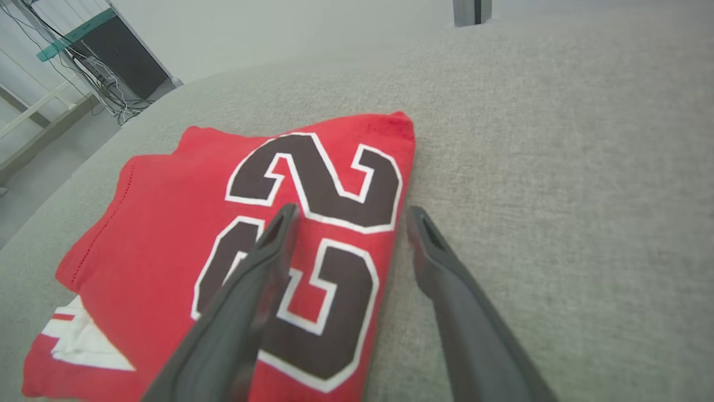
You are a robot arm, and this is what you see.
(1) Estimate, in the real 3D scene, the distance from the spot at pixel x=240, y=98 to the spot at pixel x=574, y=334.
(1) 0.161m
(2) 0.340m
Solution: (2) 0.340m
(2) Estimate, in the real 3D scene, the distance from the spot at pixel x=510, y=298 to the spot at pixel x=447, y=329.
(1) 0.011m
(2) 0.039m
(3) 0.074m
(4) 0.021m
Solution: (2) 0.039m
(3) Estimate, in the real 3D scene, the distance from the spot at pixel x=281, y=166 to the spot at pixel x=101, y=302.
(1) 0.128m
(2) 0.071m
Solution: (1) 0.128m
